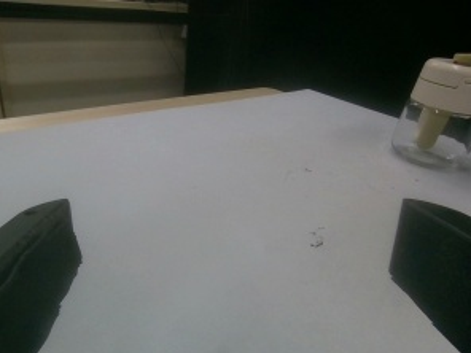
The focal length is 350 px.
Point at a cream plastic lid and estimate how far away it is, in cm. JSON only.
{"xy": [459, 85], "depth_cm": 36.0}
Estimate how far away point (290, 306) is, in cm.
20.7
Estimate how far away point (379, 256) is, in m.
0.256
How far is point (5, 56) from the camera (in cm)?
129.9
